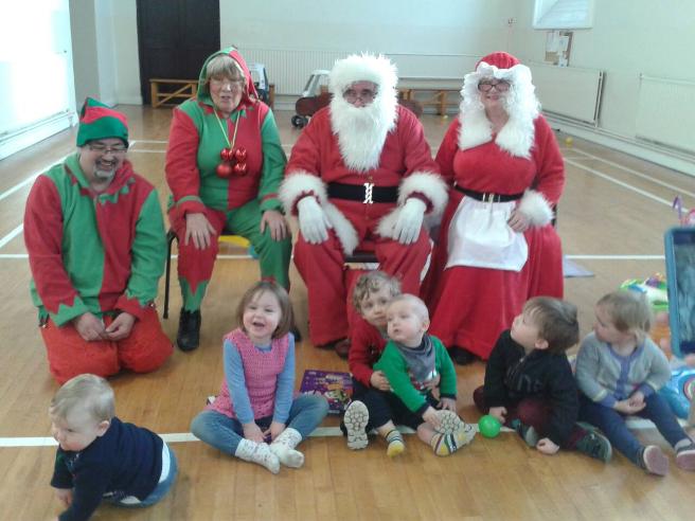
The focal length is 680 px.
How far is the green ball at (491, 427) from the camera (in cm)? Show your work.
Edges: (478, 426), (502, 426)
True size ~ 8.2 cm
Size in pixels = 502 - 478 = 24 px
Distance from the camera = focal length * true size / size in pixels = 680 * 8.2 / 24 = 232.3 cm
